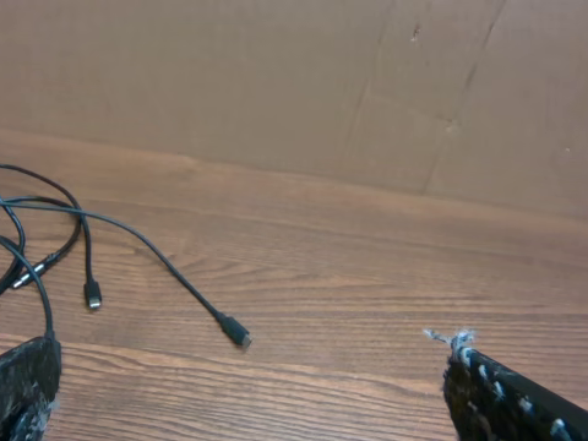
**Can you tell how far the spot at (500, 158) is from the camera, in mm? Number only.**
651

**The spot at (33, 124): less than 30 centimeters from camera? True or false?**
False.

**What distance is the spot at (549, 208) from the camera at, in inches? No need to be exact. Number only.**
28

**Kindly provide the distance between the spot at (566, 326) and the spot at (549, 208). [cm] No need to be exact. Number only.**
34

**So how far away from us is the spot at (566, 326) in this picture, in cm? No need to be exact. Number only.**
43

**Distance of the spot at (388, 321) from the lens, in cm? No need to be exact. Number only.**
37

